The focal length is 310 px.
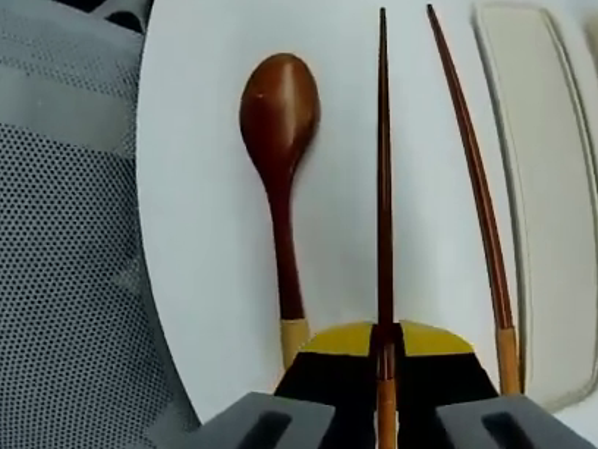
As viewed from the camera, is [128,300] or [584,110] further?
[128,300]

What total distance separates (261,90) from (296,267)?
0.09 m

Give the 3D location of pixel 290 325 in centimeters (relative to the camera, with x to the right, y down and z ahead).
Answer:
(-0.5, 4.7, 14.1)

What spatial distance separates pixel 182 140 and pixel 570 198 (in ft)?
0.69

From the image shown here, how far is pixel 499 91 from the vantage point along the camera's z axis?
11.8 centimetres

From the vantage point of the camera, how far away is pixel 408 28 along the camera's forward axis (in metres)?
0.13

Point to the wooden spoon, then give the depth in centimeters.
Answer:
(279, 144), 13.7 centimeters

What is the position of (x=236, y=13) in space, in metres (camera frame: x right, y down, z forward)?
(-0.047, -0.125, 0.158)

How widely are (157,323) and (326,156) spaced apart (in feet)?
0.56

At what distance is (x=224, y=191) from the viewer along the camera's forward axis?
15.5 cm

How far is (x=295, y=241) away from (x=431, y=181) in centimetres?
6.8

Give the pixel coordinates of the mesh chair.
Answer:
(19, 254)

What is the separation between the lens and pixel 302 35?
14.6 cm

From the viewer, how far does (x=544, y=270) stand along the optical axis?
113 mm

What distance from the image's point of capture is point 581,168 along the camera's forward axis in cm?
10.6

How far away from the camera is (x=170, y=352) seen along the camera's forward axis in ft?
0.55

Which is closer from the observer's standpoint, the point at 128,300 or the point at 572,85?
the point at 572,85

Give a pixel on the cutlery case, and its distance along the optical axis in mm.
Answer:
[547,194], 112 mm

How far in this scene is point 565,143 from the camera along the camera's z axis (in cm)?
10.8

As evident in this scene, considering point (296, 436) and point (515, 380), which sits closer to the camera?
point (296, 436)
